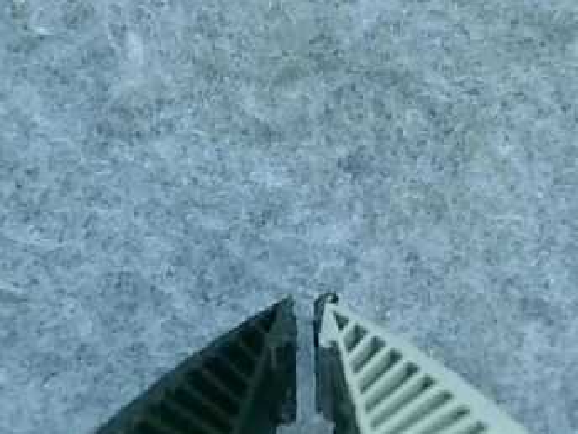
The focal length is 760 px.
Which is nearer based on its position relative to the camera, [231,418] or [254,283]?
[231,418]

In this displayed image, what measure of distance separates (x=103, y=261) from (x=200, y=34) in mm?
45

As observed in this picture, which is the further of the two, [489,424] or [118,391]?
[118,391]

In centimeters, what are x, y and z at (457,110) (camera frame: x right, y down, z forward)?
(3.0, -1.9, 13.4)

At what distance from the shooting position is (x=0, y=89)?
0.469 ft

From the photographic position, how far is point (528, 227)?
13.2 cm

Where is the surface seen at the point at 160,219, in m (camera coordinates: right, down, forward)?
(-0.023, 0.000, 0.138)

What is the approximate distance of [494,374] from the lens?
5.14 inches

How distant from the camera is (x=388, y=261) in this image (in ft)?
0.44

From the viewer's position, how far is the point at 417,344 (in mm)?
132

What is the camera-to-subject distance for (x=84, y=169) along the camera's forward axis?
0.460 ft

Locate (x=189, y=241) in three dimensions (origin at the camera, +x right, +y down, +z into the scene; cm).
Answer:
(-1.8, 0.4, 13.7)

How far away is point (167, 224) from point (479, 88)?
0.06 metres

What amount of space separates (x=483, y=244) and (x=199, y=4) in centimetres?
6.7

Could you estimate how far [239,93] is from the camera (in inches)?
5.44

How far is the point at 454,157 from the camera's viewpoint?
0.13 metres

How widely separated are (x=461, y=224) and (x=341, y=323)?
0.099 feet

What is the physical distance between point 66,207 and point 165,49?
34 mm

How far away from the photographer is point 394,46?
0.446 feet

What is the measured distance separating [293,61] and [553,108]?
4.7 cm

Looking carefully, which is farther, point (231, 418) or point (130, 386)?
point (130, 386)
